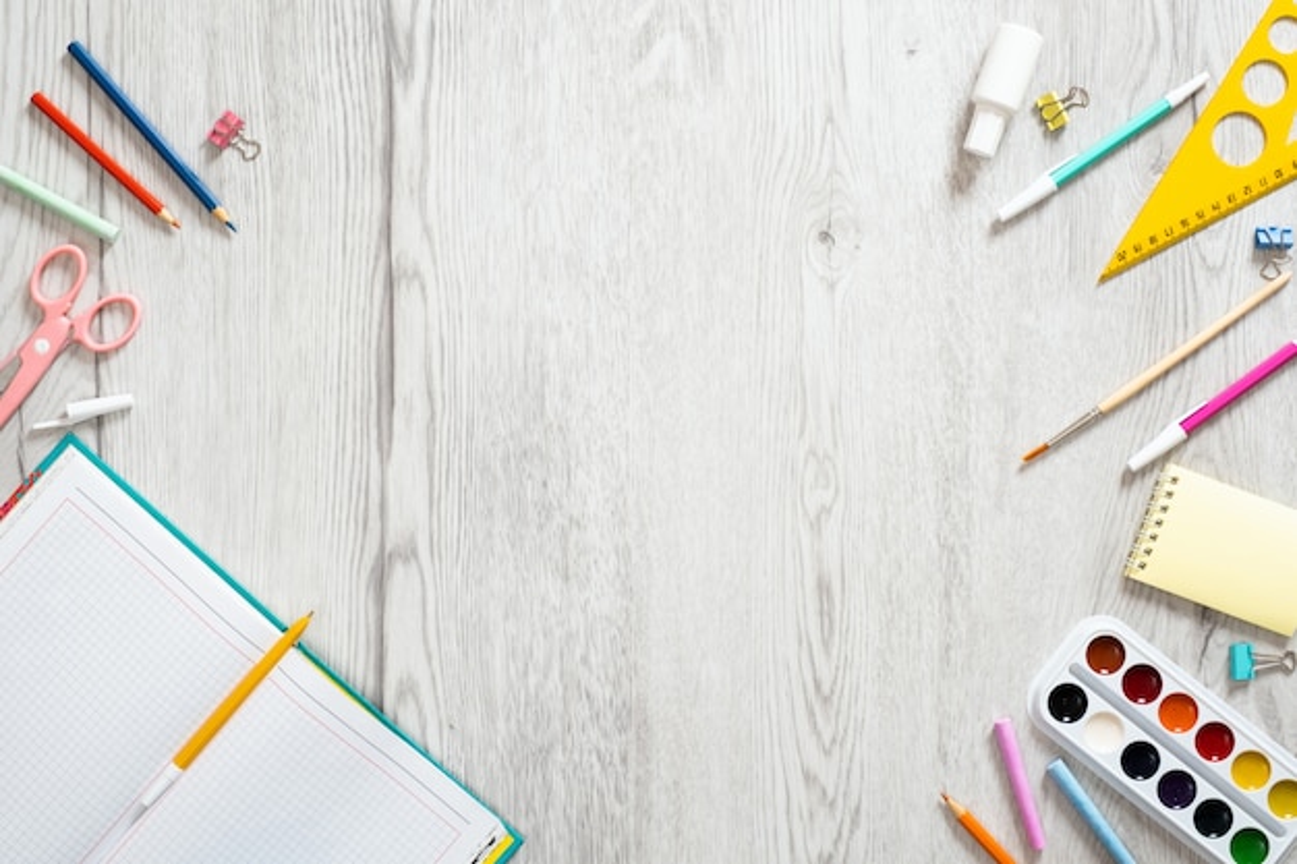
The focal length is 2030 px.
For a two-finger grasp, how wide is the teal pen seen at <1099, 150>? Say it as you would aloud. one centimetre
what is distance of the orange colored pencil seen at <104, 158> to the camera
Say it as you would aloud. one hundred twenty-one centimetres
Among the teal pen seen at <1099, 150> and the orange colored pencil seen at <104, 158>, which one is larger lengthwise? the teal pen
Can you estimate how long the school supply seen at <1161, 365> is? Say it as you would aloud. twenty centimetres
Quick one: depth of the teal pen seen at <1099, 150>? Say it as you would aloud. one hundred twenty-two centimetres
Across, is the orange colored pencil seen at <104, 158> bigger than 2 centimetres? no
